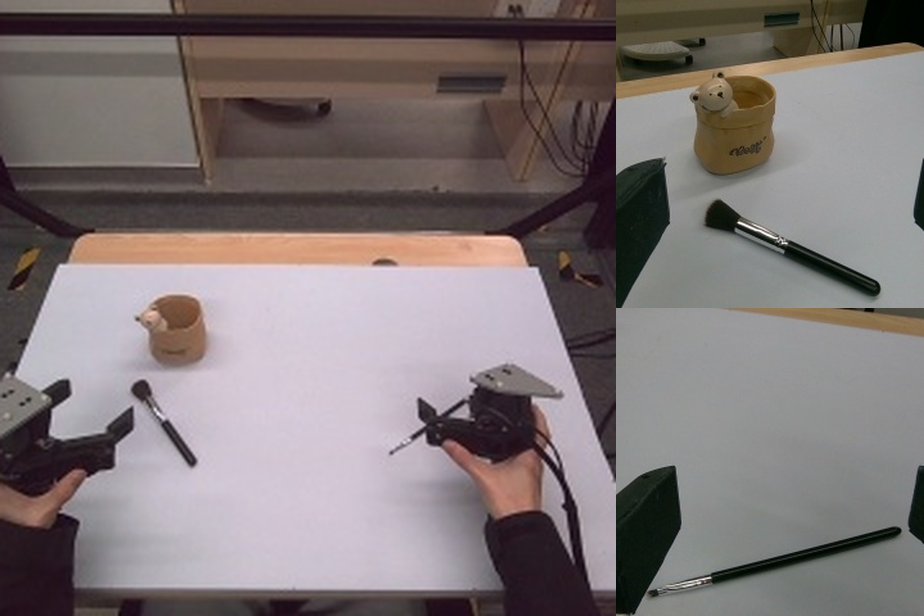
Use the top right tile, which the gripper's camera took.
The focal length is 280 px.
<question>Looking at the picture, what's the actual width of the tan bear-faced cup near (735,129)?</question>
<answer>7.1 cm.</answer>
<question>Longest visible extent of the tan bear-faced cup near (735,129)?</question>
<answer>10.0 cm.</answer>
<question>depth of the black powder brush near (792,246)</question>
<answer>21.8 cm.</answer>
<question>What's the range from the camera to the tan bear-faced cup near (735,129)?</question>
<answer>25.0 cm.</answer>
